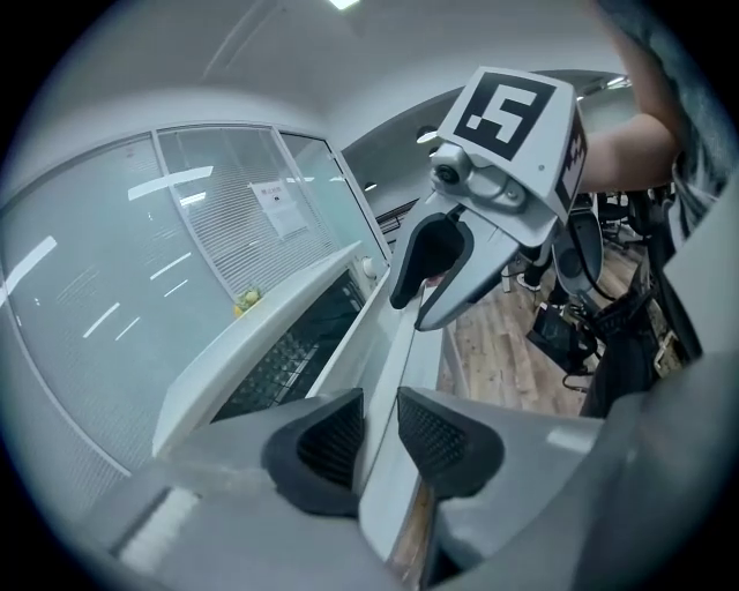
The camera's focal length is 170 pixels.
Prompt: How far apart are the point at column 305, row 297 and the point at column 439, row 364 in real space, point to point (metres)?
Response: Approximately 0.288 m.

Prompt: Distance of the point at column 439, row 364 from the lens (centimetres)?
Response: Approximately 33.3 cm.

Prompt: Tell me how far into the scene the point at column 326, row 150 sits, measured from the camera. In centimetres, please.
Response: Approximately 175.5 cm.

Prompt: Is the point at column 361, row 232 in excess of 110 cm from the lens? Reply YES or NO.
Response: YES.

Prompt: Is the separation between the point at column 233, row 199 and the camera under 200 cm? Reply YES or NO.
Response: YES.

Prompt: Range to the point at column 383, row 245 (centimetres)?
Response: Approximately 251.5 cm.

